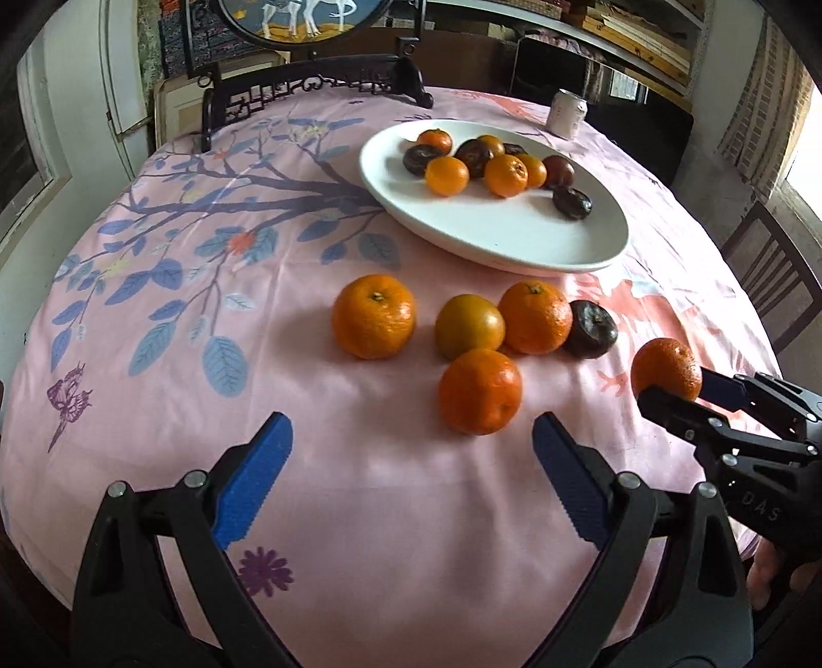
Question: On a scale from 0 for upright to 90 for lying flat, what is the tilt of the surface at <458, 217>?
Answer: about 88°

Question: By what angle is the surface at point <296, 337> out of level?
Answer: about 0°

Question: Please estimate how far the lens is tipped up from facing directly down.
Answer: about 34°

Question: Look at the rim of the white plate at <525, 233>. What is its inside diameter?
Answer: about 24.3cm

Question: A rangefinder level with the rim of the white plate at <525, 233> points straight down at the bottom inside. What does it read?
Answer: about 2.9cm

